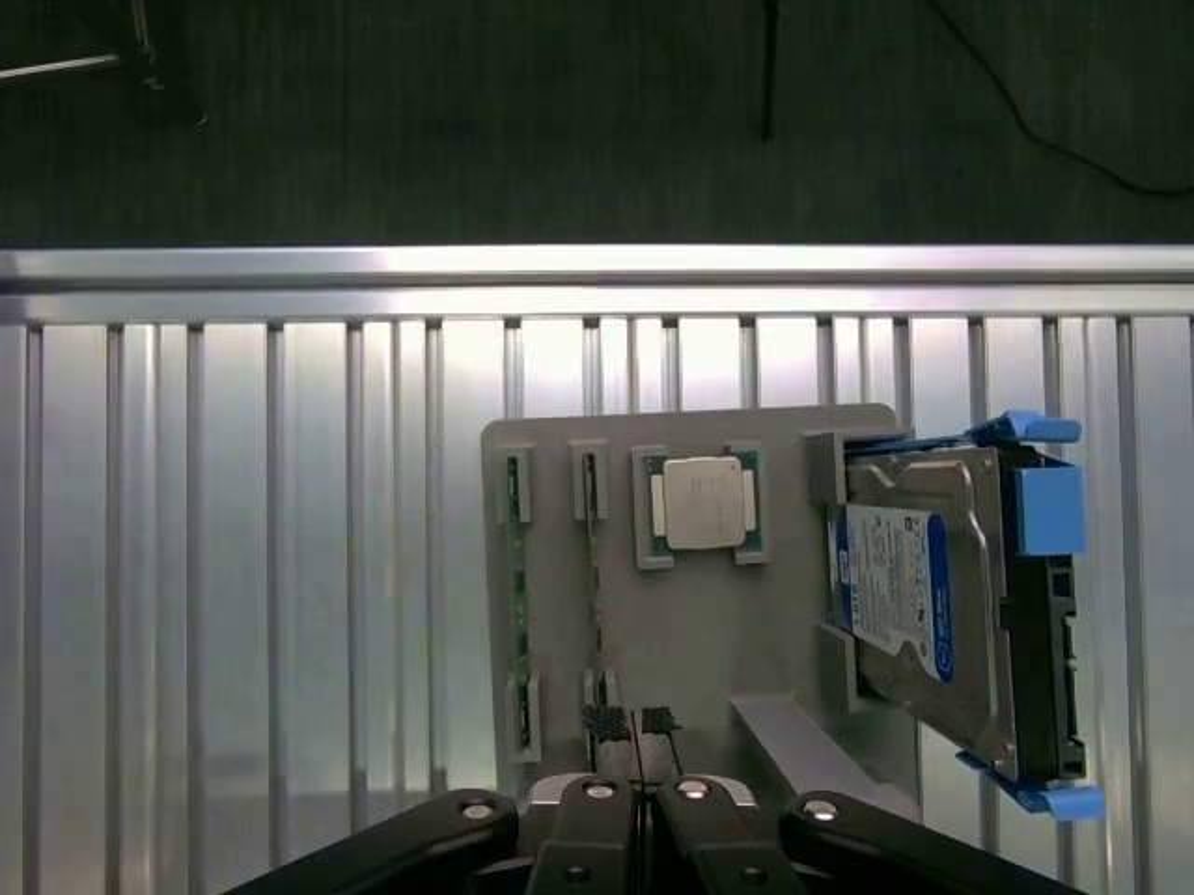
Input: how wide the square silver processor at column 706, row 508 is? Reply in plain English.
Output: roughly 0.04 metres
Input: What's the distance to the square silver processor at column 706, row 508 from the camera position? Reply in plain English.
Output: Depth: 0.35 metres.
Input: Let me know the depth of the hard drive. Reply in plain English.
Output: 0.24 metres, roughly.
